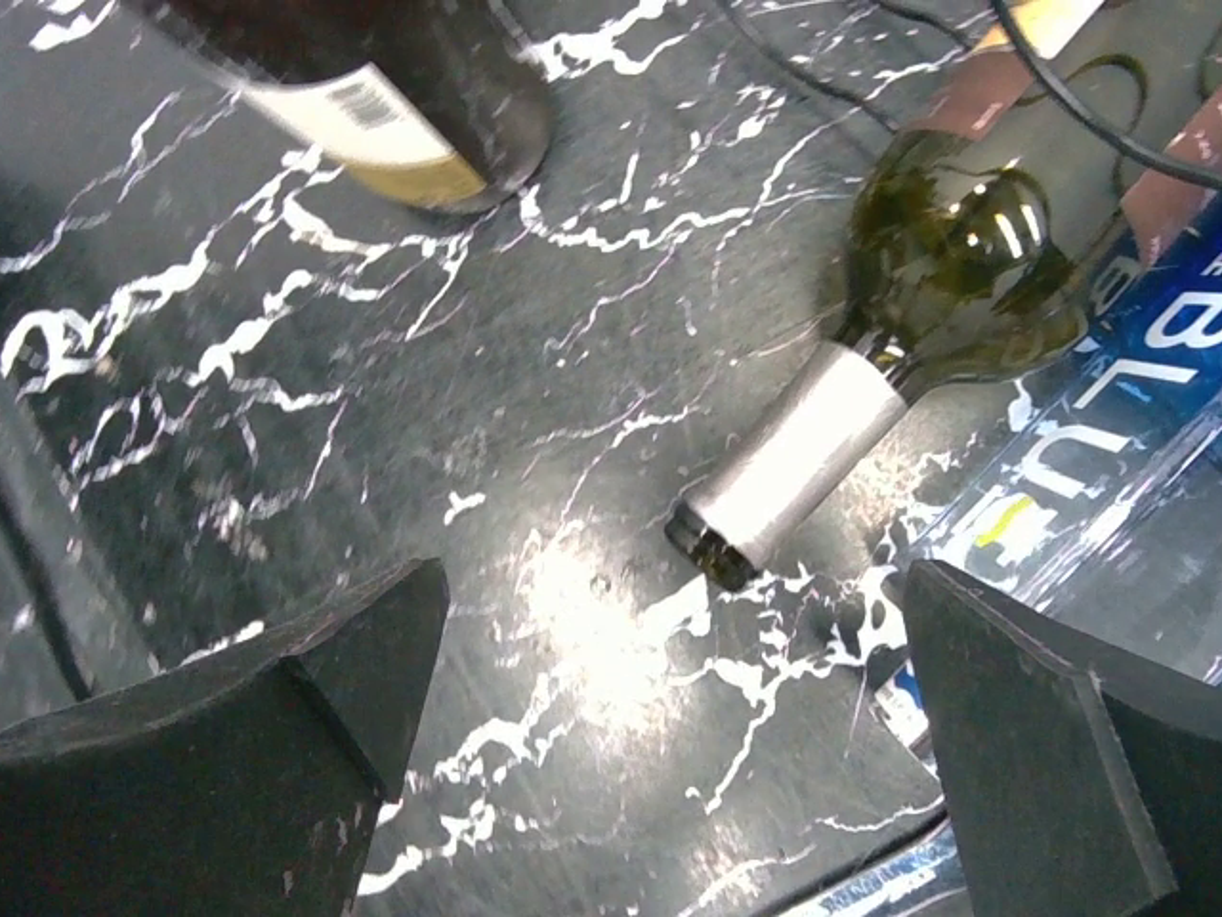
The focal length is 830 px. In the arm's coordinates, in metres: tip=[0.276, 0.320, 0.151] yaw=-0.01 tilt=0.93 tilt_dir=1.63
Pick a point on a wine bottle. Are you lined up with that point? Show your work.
Wine bottle: pixel (934, 256)
Spot straight below the gripper: (697, 553)
Gap right in the image ≈ 0.061 m
Gap up in the image ≈ 0.074 m
Image right, in the arm's axes = (cos(yaw), sin(yaw)) = (cos(-0.01), sin(-0.01)) = (1.000, -0.010)
Image up, in the arm's axes = (-sin(yaw), cos(yaw)) = (0.010, 1.000)
Move = gap right × image right + gap up × image up = 0.061 × (1.000, -0.010) + 0.074 × (0.010, 1.000) = (0.062, 0.073) m
Target = tip + move = (0.276, 0.320) + (0.062, 0.073) = (0.338, 0.393) m
Distance to move = √(0.062² + 0.073²) = 0.096 m
Lined up (within 0.02 m)? 0.096 ≥ 0.02, so no
